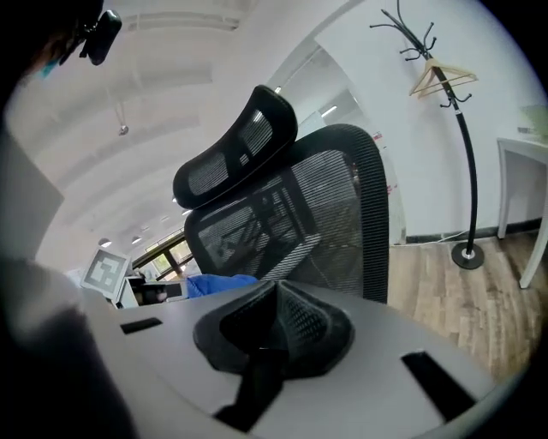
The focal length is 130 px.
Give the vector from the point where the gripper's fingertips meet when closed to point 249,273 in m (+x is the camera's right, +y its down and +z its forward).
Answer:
(-0.066, 0.091, 0.209)

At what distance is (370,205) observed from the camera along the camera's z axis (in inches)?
6.91

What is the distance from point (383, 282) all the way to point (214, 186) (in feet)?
1.321

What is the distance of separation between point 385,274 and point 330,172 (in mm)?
193

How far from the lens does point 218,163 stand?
0.286 m

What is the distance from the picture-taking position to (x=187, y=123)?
254.4cm

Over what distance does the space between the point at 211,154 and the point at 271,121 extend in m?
0.197

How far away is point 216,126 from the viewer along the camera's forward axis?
2.323m

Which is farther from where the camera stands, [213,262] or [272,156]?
[213,262]

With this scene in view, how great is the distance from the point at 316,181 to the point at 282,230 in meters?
0.117

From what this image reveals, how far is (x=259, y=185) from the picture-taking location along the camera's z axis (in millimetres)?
261

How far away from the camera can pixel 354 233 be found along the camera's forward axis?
0.647ft

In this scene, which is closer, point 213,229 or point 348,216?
point 348,216

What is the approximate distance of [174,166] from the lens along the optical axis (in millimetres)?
3643

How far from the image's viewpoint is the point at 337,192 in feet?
0.658

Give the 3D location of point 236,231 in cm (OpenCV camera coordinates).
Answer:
(-10.1, 3.4, 30.9)

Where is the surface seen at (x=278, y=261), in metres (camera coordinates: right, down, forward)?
(0.002, 0.097, 0.280)

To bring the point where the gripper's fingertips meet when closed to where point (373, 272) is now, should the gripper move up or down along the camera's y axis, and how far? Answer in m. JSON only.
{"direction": "down", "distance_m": 0.037}

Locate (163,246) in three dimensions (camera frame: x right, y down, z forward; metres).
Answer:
(-0.953, 0.237, 0.868)

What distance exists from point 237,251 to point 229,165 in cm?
21.3

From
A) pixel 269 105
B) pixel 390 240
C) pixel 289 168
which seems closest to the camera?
pixel 269 105

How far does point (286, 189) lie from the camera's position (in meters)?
0.240

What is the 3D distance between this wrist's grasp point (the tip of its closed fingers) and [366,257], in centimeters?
17.3

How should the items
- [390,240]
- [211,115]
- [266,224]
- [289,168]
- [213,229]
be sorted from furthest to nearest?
[211,115] → [390,240] → [213,229] → [266,224] → [289,168]

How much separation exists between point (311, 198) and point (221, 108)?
2.879 meters

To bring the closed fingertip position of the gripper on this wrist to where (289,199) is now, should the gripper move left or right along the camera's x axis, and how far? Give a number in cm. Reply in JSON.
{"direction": "right", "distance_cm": 3.0}

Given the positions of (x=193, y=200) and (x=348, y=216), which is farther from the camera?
(x=193, y=200)
